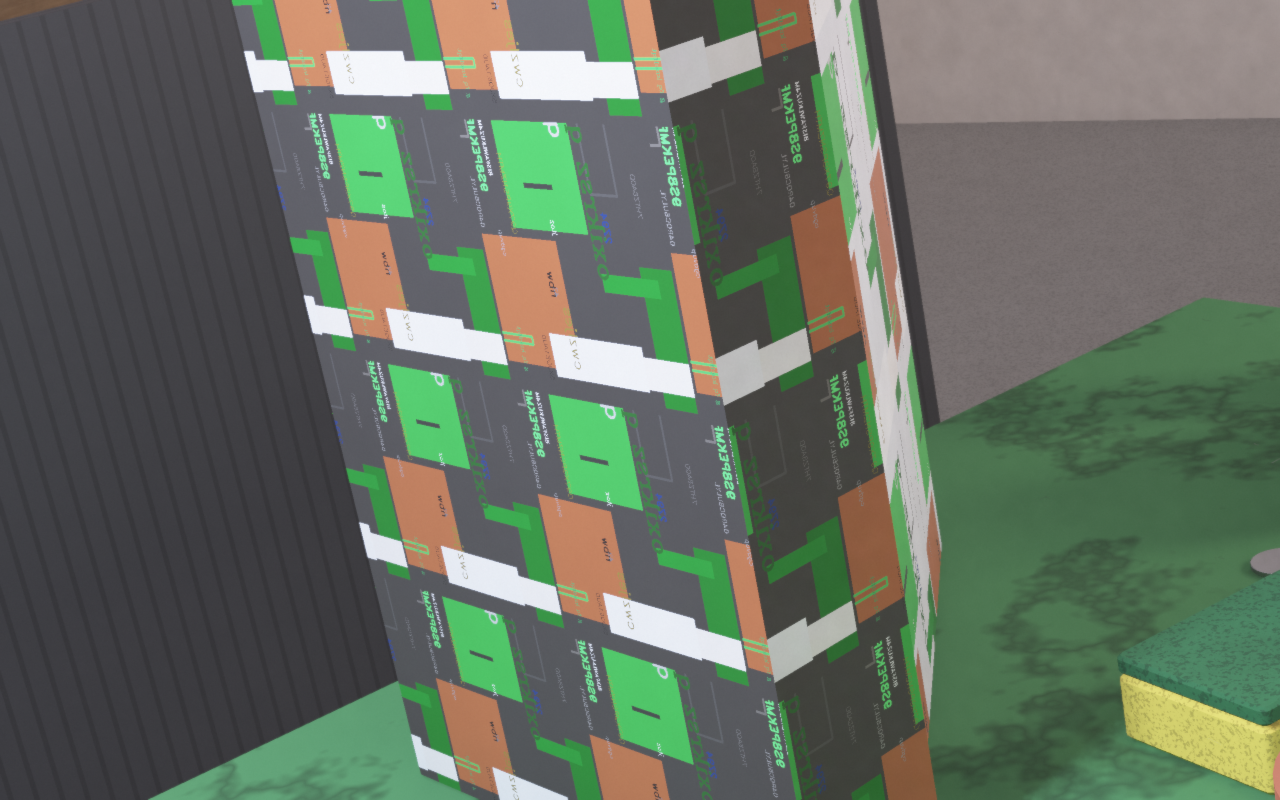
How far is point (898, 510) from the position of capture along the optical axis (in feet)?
2.202

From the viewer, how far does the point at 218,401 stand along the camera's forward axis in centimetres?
96.5

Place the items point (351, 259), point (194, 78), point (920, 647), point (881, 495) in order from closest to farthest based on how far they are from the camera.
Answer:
point (881, 495), point (351, 259), point (920, 647), point (194, 78)

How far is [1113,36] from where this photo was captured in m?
4.588

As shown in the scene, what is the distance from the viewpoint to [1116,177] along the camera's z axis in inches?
165.54

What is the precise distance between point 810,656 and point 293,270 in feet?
1.573

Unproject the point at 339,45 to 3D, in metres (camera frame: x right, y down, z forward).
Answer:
(-0.084, -0.099, 0.601)

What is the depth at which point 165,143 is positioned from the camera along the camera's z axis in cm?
93.2

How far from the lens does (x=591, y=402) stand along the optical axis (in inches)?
22.48

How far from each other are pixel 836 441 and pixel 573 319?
0.248ft

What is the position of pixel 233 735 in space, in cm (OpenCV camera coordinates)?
(-18.7, 15.5, 99.5)

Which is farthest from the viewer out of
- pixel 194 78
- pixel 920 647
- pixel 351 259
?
pixel 194 78

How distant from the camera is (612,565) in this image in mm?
590

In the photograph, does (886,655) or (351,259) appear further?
(351,259)

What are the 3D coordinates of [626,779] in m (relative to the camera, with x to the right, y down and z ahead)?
(-0.004, 0.110, 0.623)

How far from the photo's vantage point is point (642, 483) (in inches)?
22.31

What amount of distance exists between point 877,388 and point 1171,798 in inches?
5.78

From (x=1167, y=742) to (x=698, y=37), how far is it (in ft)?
0.875

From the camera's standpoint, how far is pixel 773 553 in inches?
21.57

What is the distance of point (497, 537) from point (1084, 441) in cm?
34.5

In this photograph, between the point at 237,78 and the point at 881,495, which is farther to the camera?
the point at 237,78

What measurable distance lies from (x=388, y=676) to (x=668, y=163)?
57.5cm

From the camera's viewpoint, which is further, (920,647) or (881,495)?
(920,647)
